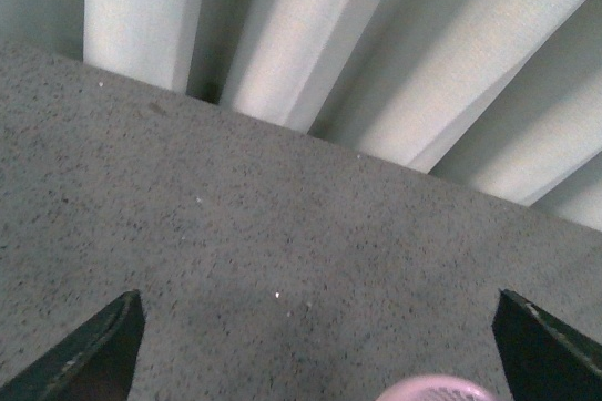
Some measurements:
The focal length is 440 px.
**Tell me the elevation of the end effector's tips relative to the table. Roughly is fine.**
143 millimetres.

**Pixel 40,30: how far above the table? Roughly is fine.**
0 millimetres.

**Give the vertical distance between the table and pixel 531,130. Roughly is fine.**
74 millimetres.

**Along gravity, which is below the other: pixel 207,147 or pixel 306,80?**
Pixel 207,147.

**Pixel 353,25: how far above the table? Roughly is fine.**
106 millimetres.

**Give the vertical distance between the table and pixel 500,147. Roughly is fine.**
45 millimetres.

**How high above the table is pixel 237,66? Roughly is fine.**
34 millimetres.

